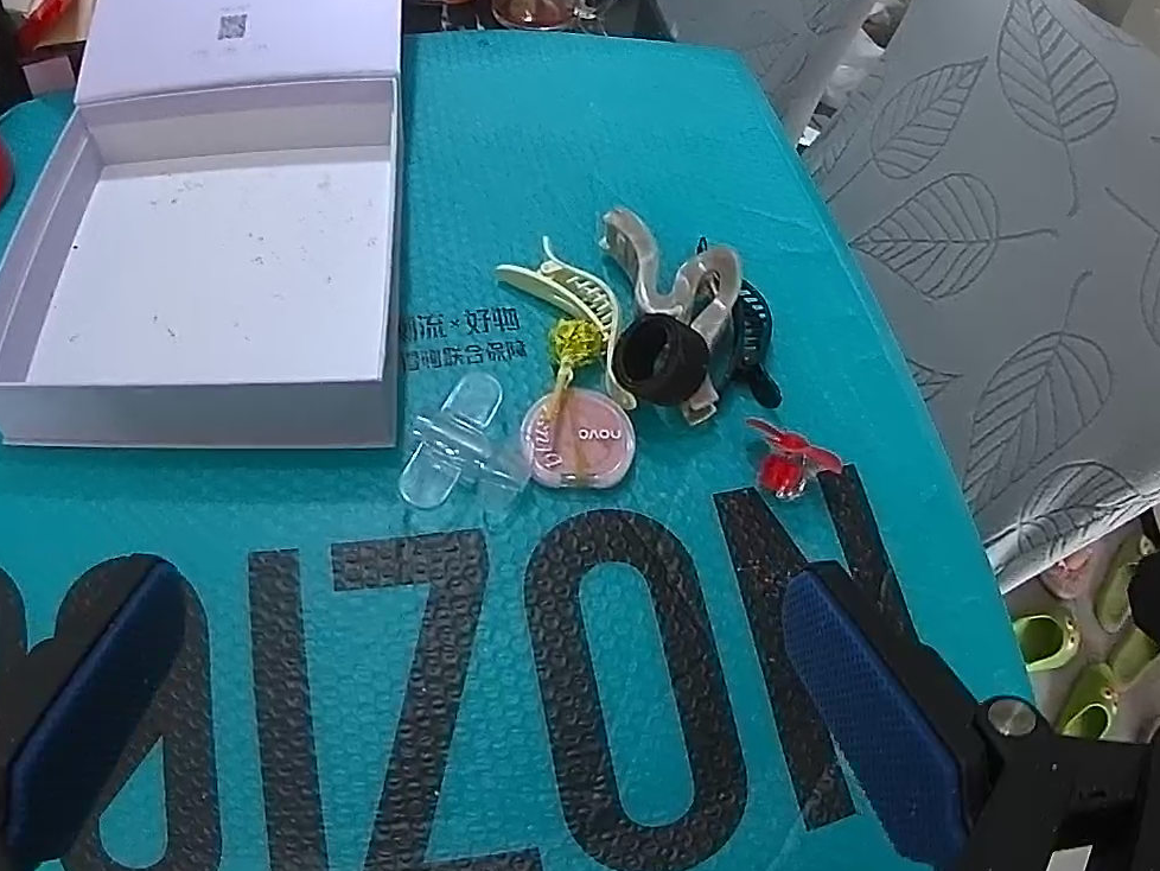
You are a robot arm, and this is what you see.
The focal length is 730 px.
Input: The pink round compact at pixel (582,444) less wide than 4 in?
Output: yes
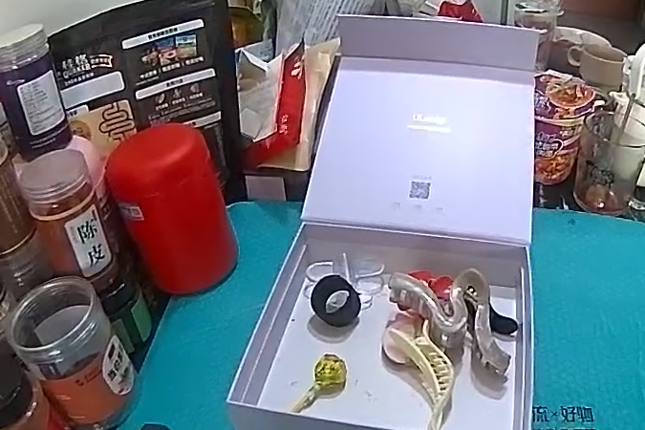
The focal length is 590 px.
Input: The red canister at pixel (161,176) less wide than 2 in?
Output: no
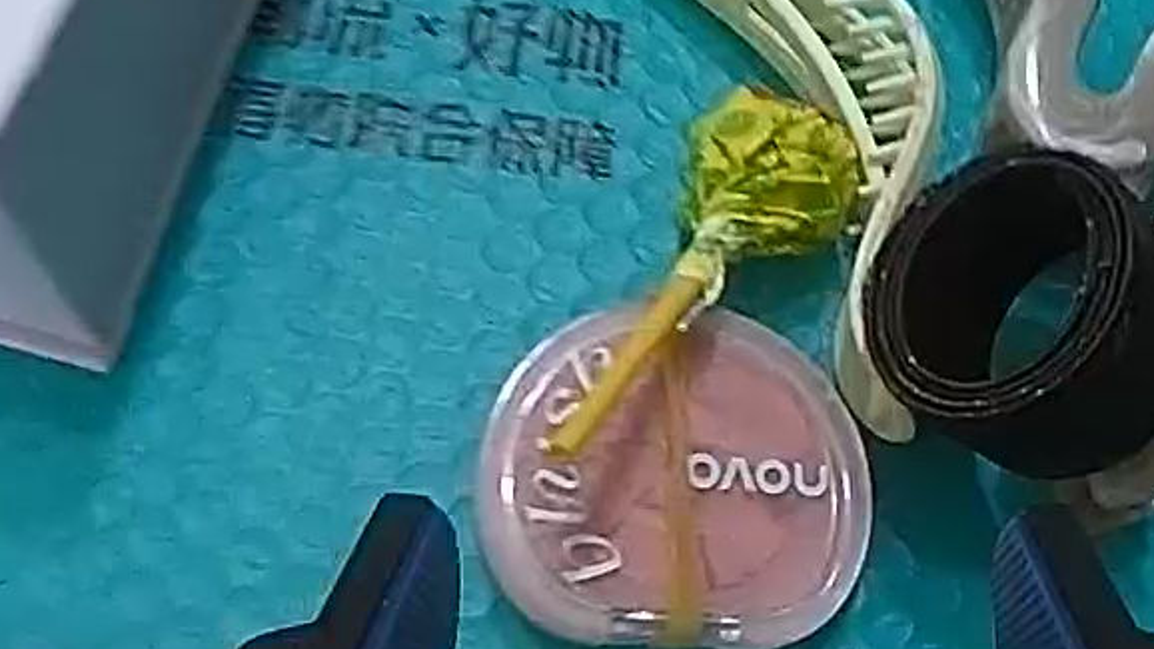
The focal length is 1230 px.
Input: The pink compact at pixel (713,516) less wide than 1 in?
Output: no
